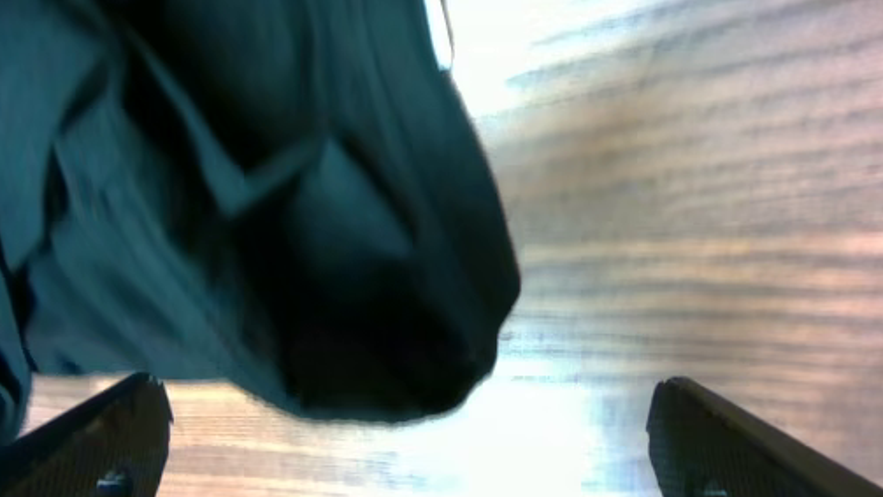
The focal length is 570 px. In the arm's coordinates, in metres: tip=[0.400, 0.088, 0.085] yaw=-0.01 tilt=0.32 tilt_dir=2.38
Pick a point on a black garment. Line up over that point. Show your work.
Black garment: pixel (223, 120)
Going straight down, the gripper lands at: (474, 250)
Offset right in the image ≈ -0.082 m
Offset up in the image ≈ 0.039 m
Image right, in the arm's axes = (cos(yaw), sin(yaw)) = (cos(-0.01), sin(-0.01)) = (1.000, -0.010)
Image up, in the arm's axes = (-sin(yaw), cos(yaw)) = (0.010, 1.000)
Move = offset right × image right + offset up × image up = -0.082 × (1.000, -0.010) + 0.039 × (0.010, 1.000) = (-0.082, 0.040) m
Target = tip + move = (0.400, 0.088) + (-0.082, 0.040) = (0.318, 0.128) m
Length of the move = √((-0.082)² + 0.040²) = 0.091 m
Already lined up (within 0.02 m)? 0.091 ≥ 0.02, so no
